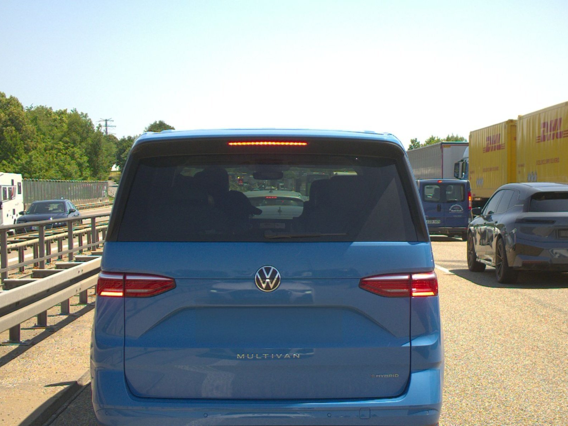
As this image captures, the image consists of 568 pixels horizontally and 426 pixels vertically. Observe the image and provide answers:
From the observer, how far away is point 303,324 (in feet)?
20.1

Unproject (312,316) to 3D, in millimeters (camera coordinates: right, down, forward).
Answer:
(146, 520, 6132)

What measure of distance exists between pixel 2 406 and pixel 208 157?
10.1 ft

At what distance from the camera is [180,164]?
6.21 metres

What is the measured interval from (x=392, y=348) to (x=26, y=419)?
289 centimetres

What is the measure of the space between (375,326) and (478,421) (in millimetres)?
2391

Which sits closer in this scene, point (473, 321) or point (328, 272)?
point (328, 272)

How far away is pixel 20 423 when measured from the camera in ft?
25.3

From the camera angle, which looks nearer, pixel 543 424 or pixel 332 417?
pixel 332 417

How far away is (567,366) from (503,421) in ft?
8.92

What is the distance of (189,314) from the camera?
19.9ft

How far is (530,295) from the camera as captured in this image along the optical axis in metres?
18.2

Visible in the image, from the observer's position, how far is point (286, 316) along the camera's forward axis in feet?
20.1

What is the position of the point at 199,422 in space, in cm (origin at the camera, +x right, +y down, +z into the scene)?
(-42, 103, 600)

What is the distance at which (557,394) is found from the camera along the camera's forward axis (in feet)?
30.7

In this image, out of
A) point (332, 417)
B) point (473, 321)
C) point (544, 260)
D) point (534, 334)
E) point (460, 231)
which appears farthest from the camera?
point (460, 231)

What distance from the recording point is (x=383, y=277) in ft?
20.0

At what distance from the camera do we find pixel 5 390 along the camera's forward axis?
8.88 meters

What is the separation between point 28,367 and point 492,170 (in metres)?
37.5

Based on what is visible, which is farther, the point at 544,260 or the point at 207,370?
the point at 544,260

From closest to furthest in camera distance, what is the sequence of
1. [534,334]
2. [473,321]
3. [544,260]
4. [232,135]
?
[232,135]
[534,334]
[473,321]
[544,260]

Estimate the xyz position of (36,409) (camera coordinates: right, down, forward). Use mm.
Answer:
(-1659, 1312, 8187)

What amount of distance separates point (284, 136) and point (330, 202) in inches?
22.4
